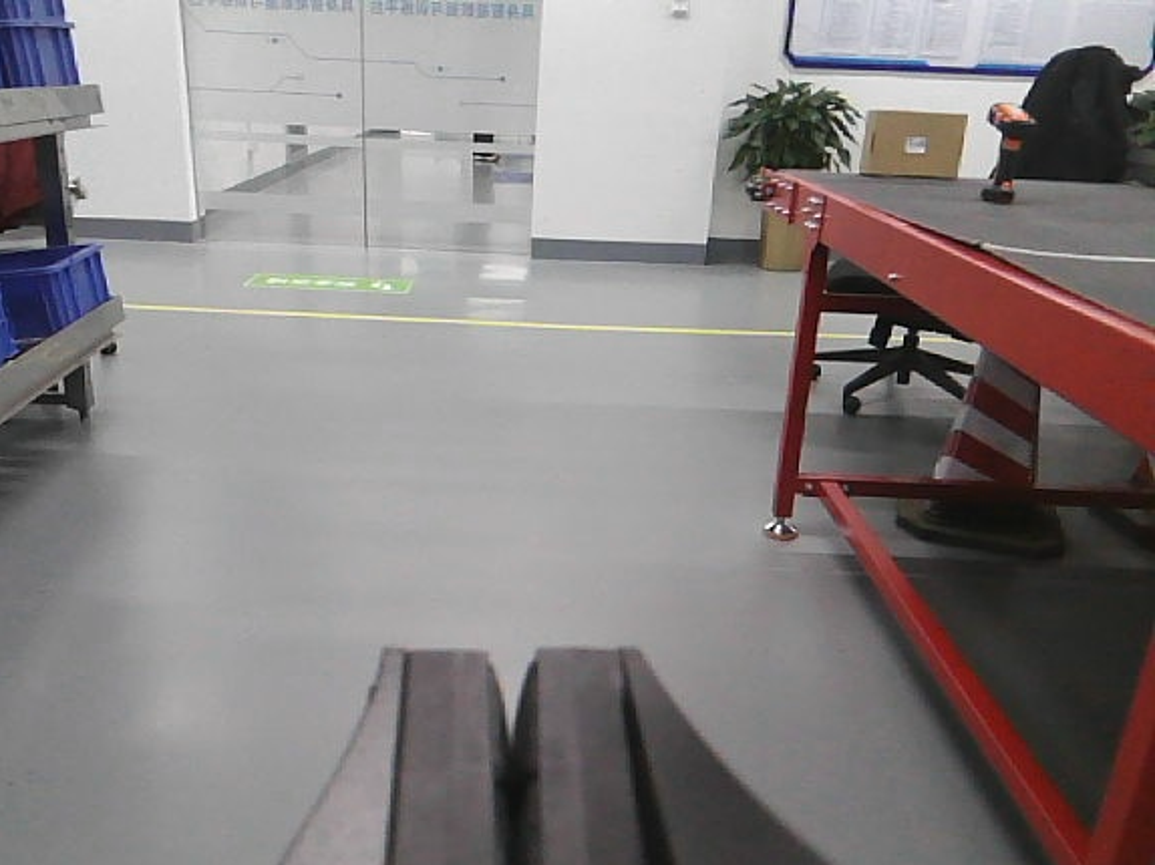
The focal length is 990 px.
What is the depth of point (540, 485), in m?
2.532
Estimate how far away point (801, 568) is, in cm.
216.7
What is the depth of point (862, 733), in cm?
163.8
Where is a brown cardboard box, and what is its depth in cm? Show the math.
Pixel: (906, 141)
Edge pixels: (863, 141), (961, 146)
Size in the image = sqrt((961 - 863)**2 + (146 - 141)**2) = 98 px
True size ~ 23.5 cm
Distance = focal length * true size / size in the image = 990 * 23.5 / 98 = 237.4 cm
